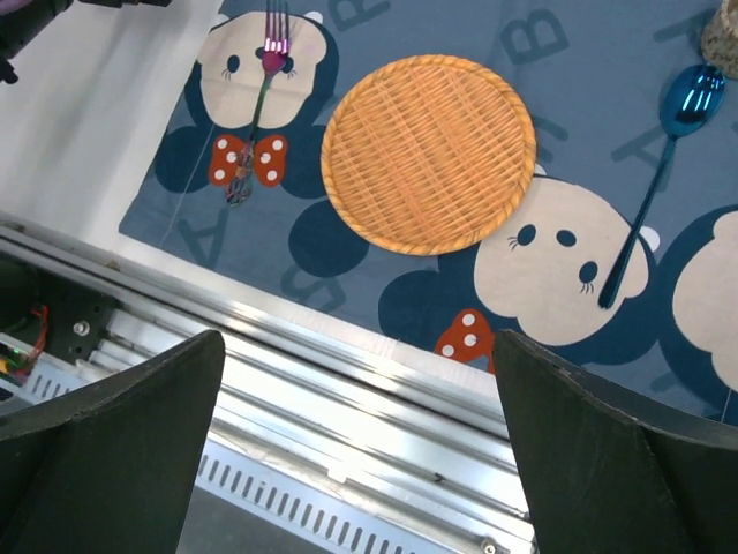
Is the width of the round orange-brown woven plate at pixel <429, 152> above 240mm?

no

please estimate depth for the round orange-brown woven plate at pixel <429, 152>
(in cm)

39.4cm from the camera.

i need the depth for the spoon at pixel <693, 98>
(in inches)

It's about 13.7in away.

